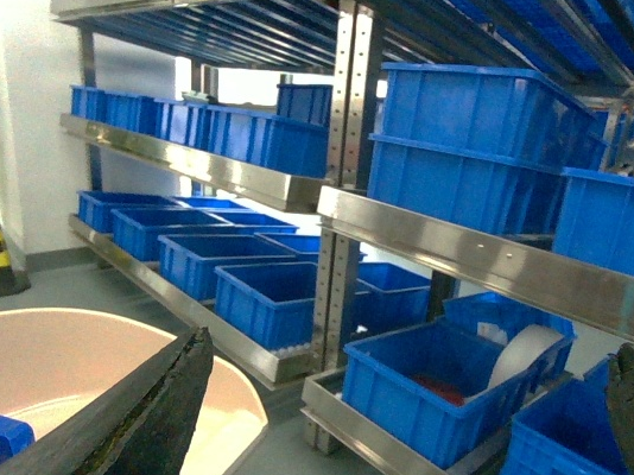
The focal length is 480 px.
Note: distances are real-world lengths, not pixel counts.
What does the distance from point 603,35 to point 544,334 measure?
0.839 metres

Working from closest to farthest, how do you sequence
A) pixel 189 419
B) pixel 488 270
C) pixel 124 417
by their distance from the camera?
1. pixel 124 417
2. pixel 189 419
3. pixel 488 270

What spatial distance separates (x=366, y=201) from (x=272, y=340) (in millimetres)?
663

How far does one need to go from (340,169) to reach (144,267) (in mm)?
1197

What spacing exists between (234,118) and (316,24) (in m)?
0.452

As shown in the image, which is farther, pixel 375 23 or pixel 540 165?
pixel 375 23

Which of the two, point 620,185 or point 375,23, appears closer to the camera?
point 620,185

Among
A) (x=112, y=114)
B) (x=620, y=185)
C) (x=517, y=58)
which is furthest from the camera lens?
(x=112, y=114)

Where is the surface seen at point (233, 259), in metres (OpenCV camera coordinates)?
(-0.330, 0.087, 1.923)

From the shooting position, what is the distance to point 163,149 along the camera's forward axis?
1855mm

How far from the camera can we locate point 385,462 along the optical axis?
113.7 centimetres

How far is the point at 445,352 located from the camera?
1.569 meters

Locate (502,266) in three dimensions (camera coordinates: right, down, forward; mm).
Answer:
(340, 53, 848)

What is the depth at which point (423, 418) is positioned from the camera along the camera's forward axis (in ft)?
3.591

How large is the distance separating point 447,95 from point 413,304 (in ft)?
3.764

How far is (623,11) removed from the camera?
96.0 cm

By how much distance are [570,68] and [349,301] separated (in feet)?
3.271

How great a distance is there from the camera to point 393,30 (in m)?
1.274

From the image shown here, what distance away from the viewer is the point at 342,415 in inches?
49.67

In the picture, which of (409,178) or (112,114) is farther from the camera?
(112,114)

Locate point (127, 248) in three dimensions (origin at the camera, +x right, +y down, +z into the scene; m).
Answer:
(-0.896, 0.053, 2.325)

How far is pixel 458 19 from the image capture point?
1.206 meters

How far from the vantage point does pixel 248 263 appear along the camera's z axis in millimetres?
1959
